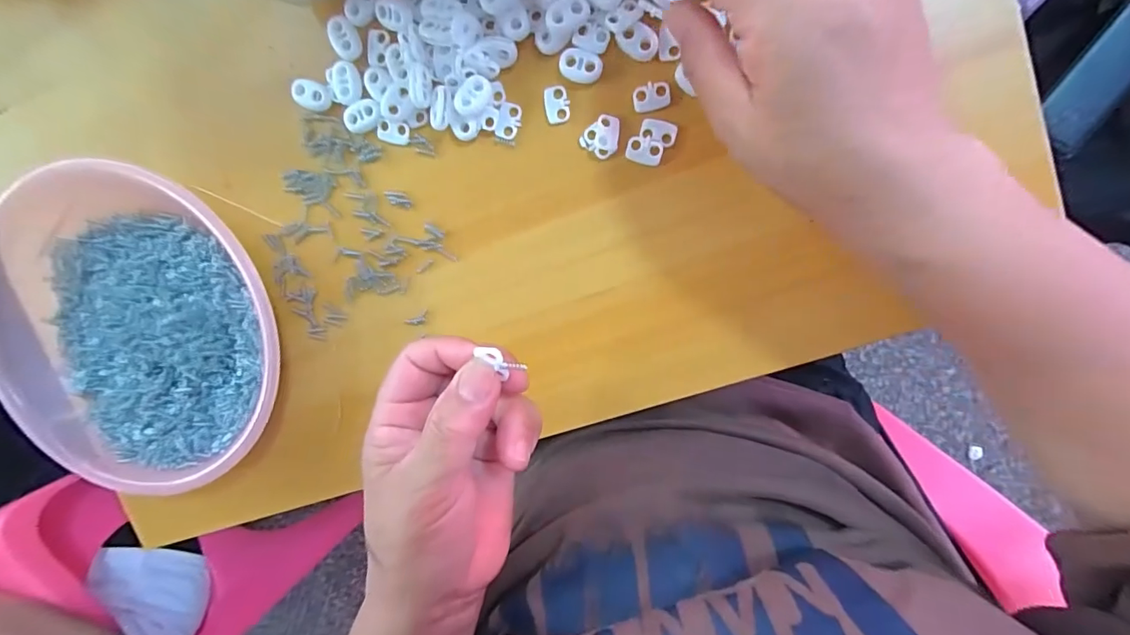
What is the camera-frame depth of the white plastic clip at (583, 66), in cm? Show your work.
Edges: (558, 66), (603, 66)
True size parallel to the image plane ≈ 2.3 cm
Apparent size = 603 − 558 = 45 px
Focal length ≈ 480 px
Distance = focal length × true size / apparent size = 480 × 2.3 / 45 = 24.5 cm
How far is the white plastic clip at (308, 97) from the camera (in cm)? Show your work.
Edges: (290, 89), (332, 102)
True size parallel to the image plane ≈ 2.5 cm
Apparent size = √((332 − 290)² + (102 − 89)²) = 44 px
Distance = focal length × true size / apparent size = 480 × 2.5 / 44 = 27.3 cm
